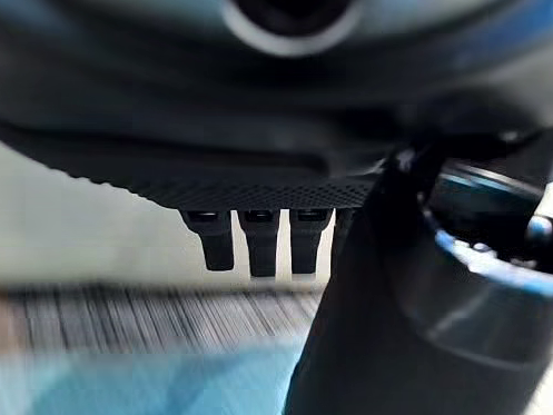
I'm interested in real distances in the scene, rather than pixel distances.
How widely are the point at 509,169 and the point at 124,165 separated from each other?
0.228 feet

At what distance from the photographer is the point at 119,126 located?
61 mm

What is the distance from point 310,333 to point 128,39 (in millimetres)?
68

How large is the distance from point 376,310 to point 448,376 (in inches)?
0.60

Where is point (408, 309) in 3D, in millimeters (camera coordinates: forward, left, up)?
(54, -22, -17)

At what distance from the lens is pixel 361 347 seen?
0.062 meters

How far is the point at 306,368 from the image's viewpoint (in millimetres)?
76

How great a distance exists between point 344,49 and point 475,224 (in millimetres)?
34

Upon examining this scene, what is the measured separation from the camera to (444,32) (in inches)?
1.81

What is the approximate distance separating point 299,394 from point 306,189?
0.049 meters

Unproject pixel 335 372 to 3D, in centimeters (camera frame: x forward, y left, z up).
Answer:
(6.6, -1.2, -3.4)

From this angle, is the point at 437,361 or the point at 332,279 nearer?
the point at 437,361

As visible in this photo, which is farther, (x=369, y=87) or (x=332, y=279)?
(x=332, y=279)

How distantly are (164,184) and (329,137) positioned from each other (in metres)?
0.041

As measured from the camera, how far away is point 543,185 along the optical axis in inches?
2.01

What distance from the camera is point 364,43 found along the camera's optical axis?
48 mm

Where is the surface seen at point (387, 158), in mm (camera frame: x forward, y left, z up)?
(63, -21, 9)

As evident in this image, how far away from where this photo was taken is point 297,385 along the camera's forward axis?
0.080 m

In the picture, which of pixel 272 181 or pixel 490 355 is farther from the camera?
pixel 272 181

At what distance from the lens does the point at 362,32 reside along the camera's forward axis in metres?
0.047

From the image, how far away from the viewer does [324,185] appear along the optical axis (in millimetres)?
77
